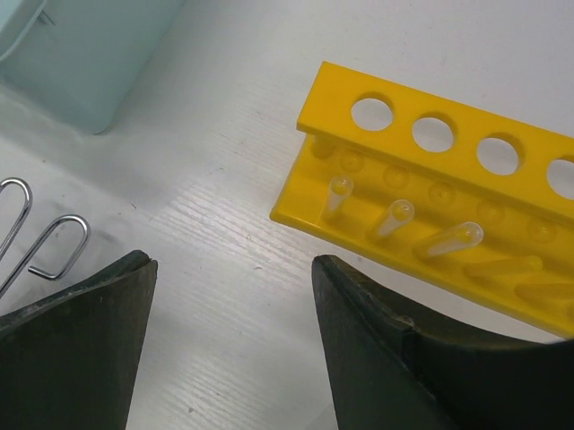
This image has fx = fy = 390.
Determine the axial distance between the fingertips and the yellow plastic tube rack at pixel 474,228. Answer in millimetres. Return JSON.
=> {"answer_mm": 29}
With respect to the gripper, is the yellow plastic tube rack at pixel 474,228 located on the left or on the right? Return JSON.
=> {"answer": "right"}
